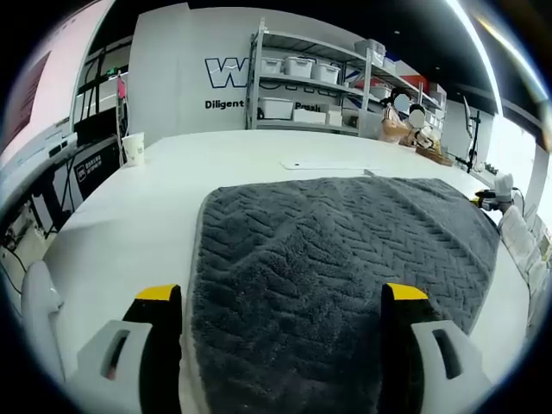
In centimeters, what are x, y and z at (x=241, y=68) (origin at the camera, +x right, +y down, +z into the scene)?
(-52.5, -188.6, 192.6)

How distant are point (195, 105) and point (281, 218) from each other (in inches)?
99.56

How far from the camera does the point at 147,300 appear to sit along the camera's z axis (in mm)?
71

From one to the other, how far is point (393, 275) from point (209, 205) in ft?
0.730

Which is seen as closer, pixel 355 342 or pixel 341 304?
pixel 355 342

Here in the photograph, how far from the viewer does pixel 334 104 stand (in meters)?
2.590

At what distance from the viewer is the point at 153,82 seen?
1519mm

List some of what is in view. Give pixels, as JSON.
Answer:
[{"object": "white tabletop", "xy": [121, 216]}]

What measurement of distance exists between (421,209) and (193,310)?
0.358 metres

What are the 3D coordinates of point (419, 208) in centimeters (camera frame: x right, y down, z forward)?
(25.1, 0.3, 25.7)

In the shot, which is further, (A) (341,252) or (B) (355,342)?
(A) (341,252)

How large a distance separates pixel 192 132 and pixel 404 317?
2.689 metres

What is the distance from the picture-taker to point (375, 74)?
221.2 cm

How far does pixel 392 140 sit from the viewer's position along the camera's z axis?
4.115 ft

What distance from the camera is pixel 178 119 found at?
198.4cm

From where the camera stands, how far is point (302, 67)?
5.303 ft

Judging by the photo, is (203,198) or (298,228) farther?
(203,198)

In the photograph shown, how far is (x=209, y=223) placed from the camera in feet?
0.613
